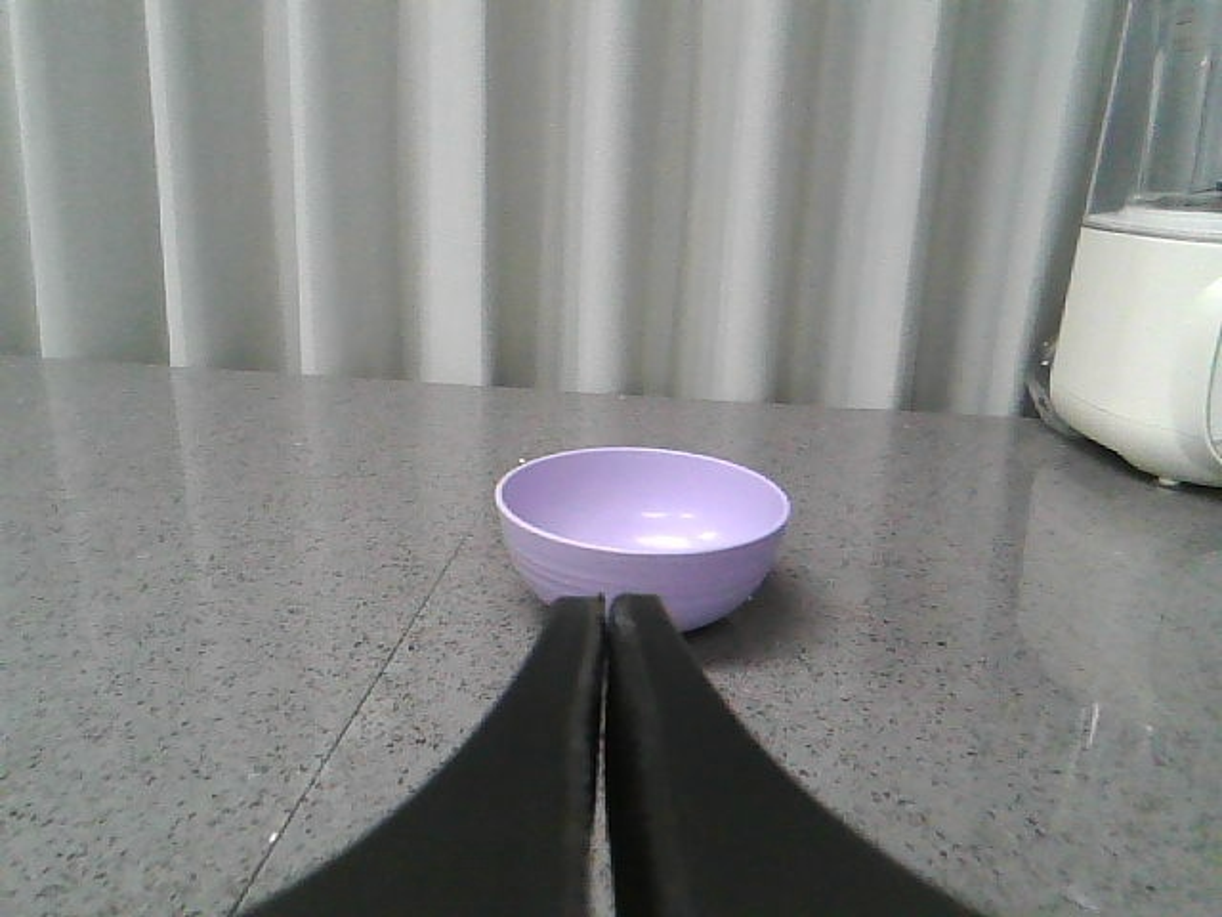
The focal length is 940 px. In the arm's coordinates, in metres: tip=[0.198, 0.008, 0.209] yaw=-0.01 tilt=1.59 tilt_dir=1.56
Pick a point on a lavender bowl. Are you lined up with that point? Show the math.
Lavender bowl: at (680, 526)
Where the gripper would land if it went straight down: below the image
Gap right in the image ~ 0.045 m
Gap up in the image ~ 0.330 m
Image right, in the arm's axes = (cos(yaw), sin(yaw)) = (cos(-0.01), sin(-0.01)) = (1.000, -0.010)
Image up, in the arm's axes = (-sin(yaw), cos(yaw)) = (0.010, 1.000)
Move = gap right * image right + gap up * image up = 0.045 * (1.000, -0.010) + 0.330 * (0.010, 1.000) = (0.048, 0.330) m
New position = tip + move = (0.198, 0.008) + (0.048, 0.330) = (0.246, 0.338) m
Length of the move = sqrt(0.048**2 + 0.330**2) = 0.333 m
Lined up (within 0.02 m)? 0.333 >= 0.02, so no
